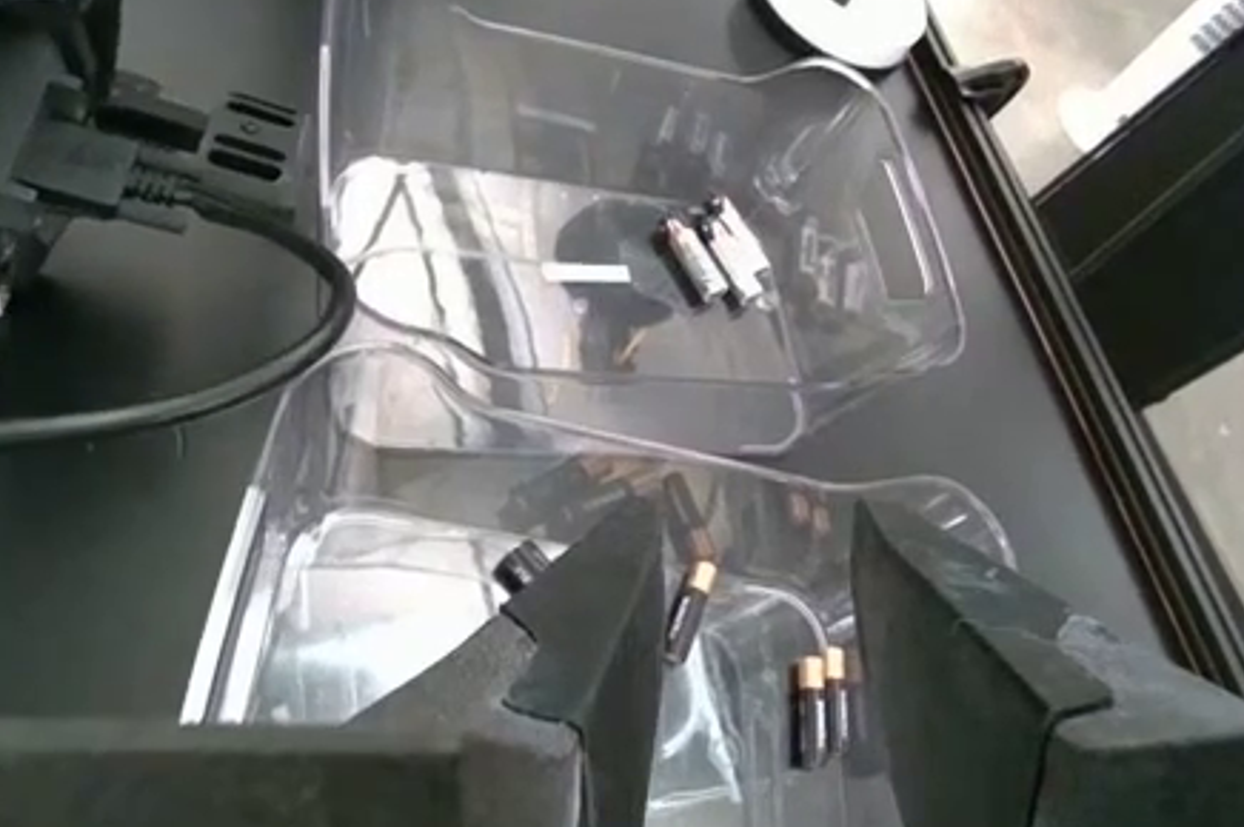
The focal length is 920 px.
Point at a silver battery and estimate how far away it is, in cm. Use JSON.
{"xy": [703, 275], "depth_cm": 45.8}
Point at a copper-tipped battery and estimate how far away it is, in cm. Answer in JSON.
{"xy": [691, 600], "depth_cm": 36.4}
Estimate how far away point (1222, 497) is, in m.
1.760
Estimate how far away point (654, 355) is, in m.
0.440
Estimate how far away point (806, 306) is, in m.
0.462
